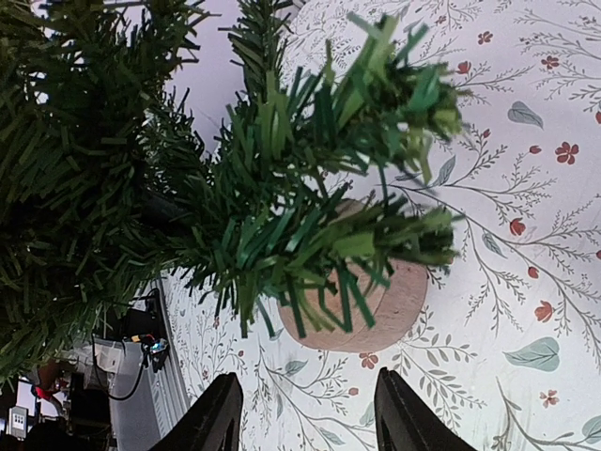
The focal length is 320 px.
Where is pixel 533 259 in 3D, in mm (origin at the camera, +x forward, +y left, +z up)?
(155, -137, -21)

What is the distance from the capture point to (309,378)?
258 mm

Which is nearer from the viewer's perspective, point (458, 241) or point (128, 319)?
point (458, 241)

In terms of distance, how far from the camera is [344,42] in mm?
392

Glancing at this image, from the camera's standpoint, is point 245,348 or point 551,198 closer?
point 551,198

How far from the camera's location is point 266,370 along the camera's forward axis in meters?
0.304

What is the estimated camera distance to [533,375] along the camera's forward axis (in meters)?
0.132

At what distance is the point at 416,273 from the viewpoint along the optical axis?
199 millimetres

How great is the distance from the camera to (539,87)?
0.175 m

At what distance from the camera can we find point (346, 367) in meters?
0.234

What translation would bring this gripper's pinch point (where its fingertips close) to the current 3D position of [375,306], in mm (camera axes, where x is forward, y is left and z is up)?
(84, -41, 5)

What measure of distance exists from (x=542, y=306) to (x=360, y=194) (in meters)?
0.183

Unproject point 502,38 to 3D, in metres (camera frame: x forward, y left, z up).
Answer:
(0.208, -0.174, 0.160)

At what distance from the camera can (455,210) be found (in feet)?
0.683

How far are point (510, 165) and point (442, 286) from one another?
0.311 feet

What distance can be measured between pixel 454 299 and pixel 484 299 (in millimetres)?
21

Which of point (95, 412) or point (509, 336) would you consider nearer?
point (509, 336)

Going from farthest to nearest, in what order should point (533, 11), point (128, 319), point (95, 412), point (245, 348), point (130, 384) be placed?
point (95, 412)
point (130, 384)
point (128, 319)
point (245, 348)
point (533, 11)

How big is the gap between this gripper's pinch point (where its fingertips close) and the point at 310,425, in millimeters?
187

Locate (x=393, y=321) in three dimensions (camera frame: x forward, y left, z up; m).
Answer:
(0.191, -0.058, -0.062)

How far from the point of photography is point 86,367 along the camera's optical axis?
3.672 feet

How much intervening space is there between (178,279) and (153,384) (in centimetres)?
22.2

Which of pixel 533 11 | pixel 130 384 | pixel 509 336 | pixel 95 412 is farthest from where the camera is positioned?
pixel 95 412

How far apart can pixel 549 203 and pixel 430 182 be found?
0.312 feet

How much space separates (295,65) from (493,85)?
355 mm

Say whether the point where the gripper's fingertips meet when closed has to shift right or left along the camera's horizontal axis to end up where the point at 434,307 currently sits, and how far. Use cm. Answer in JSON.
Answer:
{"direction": "right", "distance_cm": 8.7}

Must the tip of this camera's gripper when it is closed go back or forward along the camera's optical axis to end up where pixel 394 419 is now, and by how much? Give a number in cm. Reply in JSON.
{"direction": "back", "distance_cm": 1.9}
